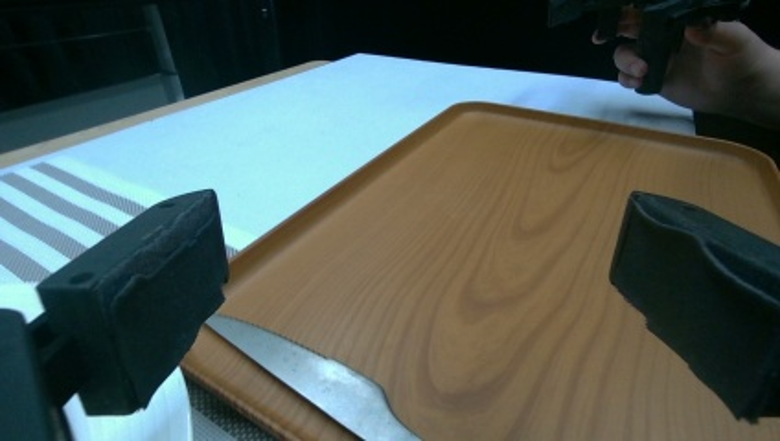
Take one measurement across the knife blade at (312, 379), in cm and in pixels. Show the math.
Physical size: about 1.6 cm
Edge pixels: (302, 394), (326, 359)
Apparent size = sqrt((326 - 302)^2 + (394 - 359)^2) = 42 px
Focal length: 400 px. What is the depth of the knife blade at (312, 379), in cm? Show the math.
Depth = focal length * physical size / apparent size = 400 * 1.6 / 42 = 15.2 cm
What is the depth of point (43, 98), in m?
1.36
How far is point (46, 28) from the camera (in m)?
1.31
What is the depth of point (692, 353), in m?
0.07
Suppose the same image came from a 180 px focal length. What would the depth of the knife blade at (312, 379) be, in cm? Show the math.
Depth = focal length * physical size / apparent size = 180 * 1.6 / 42 = 6.9 cm
